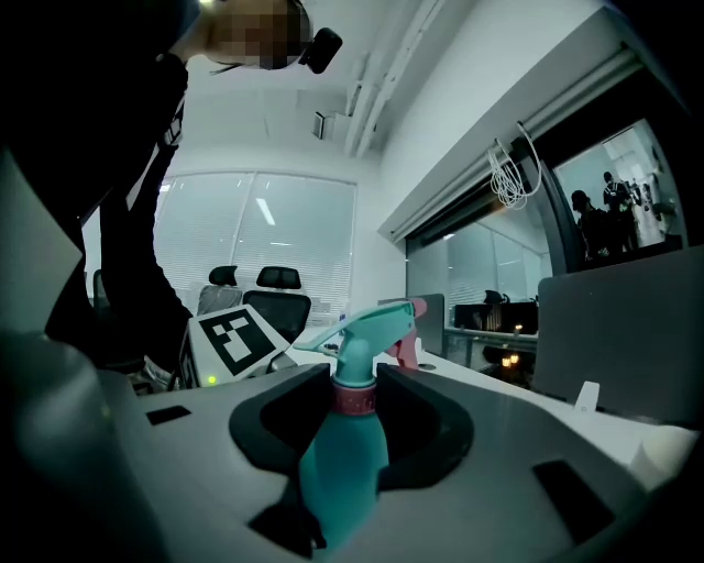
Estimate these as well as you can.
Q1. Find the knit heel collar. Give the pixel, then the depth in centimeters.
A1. I don't see the knit heel collar anywhere in the frame.

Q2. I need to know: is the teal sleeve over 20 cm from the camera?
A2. This image doesn't seem to have a teal sleeve in it.

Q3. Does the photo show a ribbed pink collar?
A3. yep

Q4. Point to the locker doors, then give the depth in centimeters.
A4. I don't see any locker doors in this image.

